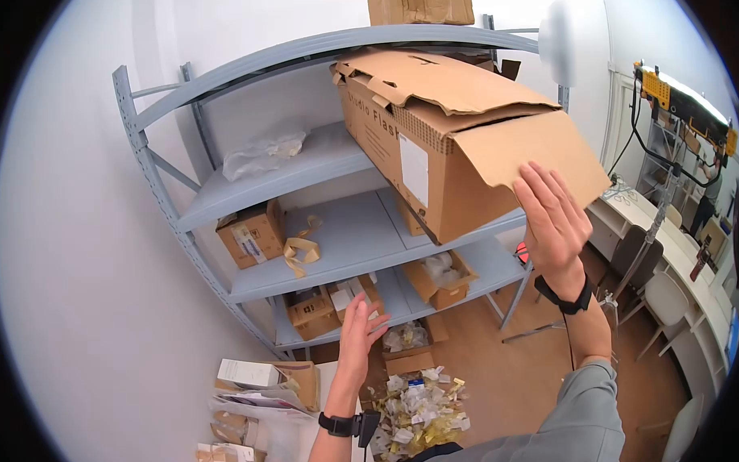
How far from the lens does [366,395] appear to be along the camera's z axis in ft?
4.45

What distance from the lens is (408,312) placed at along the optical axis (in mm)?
1136

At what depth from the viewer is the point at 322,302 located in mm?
1073

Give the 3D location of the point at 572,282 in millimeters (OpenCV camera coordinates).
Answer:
(274, 69, 246)

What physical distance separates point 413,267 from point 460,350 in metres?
0.90

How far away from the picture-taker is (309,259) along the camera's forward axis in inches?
35.22

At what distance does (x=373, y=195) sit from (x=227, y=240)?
728 millimetres

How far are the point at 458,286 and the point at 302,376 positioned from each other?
29.61 inches

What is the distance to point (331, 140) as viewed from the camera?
2.563 ft

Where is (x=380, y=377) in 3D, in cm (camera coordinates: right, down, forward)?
(6.7, 93.8, 139.6)

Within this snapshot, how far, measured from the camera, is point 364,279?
1142 millimetres

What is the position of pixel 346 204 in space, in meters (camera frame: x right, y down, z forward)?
(-0.113, -0.131, 1.215)

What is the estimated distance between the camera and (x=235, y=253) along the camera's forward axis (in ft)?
2.88

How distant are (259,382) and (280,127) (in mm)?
961

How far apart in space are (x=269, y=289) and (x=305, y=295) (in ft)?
1.08

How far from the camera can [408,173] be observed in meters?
0.39

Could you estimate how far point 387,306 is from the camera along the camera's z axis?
118.5 cm

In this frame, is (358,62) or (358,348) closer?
(358,348)

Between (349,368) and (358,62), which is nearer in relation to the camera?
(349,368)

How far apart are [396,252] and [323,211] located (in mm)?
443
